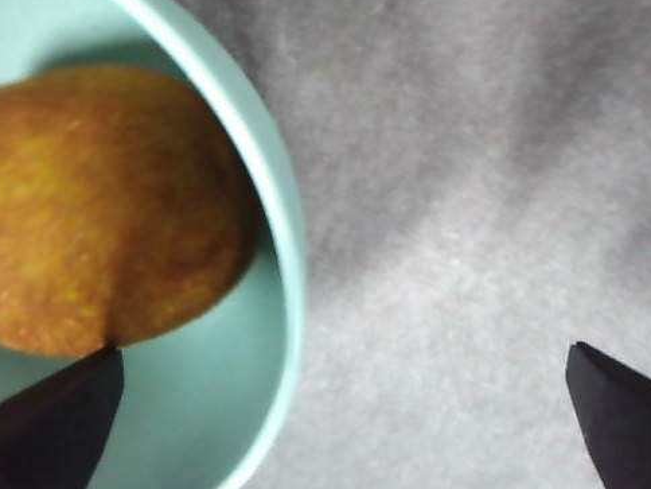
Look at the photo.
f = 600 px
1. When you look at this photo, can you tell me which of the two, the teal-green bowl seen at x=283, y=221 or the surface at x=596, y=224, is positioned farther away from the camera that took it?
The surface at x=596, y=224
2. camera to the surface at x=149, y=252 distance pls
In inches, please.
4.3 inches
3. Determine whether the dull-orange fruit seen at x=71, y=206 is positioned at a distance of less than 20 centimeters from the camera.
Yep
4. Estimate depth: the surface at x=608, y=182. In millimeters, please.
130 millimeters
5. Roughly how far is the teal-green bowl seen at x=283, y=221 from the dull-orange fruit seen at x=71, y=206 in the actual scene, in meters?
0.041 meters
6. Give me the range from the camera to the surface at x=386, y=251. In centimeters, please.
14.6 centimeters
